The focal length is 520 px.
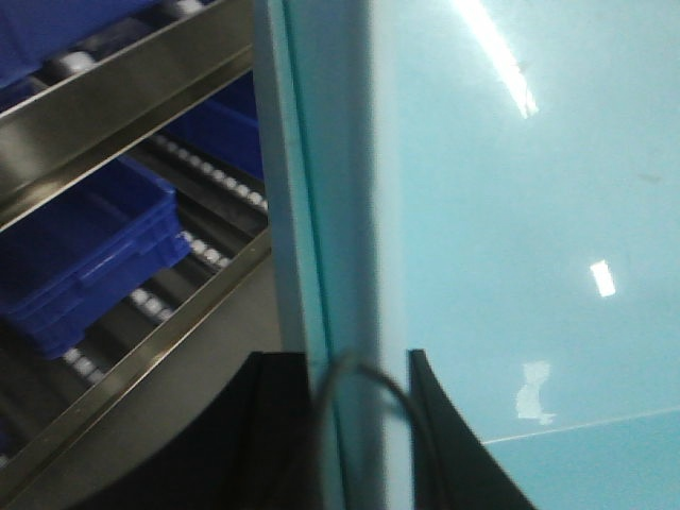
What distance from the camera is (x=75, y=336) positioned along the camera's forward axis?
86.1 centimetres

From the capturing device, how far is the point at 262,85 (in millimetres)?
140

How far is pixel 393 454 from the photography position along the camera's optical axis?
86 mm

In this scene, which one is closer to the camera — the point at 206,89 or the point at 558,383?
the point at 558,383

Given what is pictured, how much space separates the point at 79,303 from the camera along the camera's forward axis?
81.3 centimetres

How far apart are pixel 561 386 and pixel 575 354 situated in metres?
0.01

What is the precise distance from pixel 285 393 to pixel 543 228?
0.13m

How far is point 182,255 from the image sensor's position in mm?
913

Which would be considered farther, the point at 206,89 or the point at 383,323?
the point at 206,89

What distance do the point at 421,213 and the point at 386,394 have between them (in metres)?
0.09

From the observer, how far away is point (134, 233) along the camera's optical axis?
2.656 ft

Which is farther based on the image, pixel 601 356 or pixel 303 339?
pixel 601 356

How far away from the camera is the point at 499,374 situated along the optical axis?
192 mm

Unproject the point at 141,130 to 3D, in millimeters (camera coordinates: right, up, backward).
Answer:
(-186, 101, -526)

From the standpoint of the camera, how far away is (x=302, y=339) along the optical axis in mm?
98

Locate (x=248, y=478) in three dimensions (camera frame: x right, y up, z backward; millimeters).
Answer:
(-11, -33, -71)

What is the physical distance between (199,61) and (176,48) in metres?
0.03

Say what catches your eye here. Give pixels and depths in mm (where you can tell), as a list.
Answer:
- thin black cable [393,388]
- pale blue bin [510,213]: 180 mm
